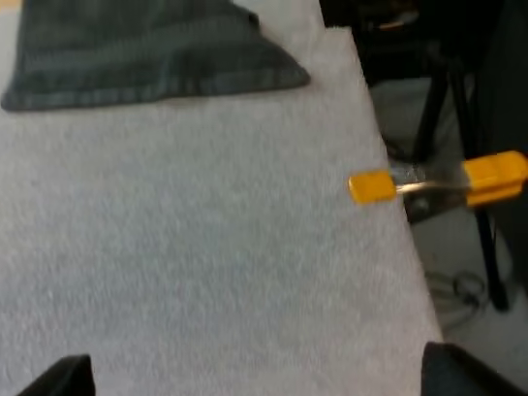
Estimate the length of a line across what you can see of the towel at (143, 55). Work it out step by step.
True span ~ 25.4 cm
Edge pixels: (16, 55), (291, 55)
Span in the image = 291 - 16 = 275 px
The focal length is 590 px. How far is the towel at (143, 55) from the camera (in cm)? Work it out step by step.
Distance = focal length * true span / span in the image = 590 * 25.4 / 275 = 54.5 cm
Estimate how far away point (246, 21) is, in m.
0.54
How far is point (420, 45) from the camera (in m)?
1.07
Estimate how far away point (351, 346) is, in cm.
40.3
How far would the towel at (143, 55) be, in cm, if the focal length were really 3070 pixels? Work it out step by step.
Distance = focal length * true span / span in the image = 3070 * 25.4 / 275 = 283.6 cm
